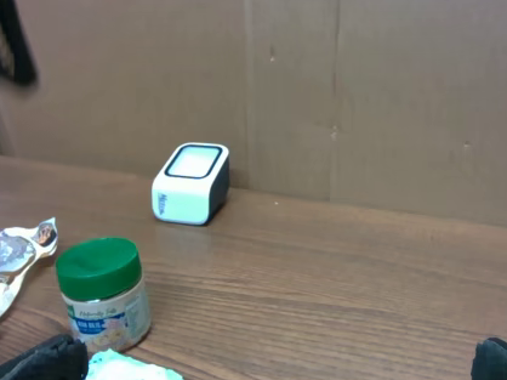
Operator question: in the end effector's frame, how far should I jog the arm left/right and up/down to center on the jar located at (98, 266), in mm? left by 155, then down by 102
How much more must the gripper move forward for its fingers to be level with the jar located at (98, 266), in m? 0.199
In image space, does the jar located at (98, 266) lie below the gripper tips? no
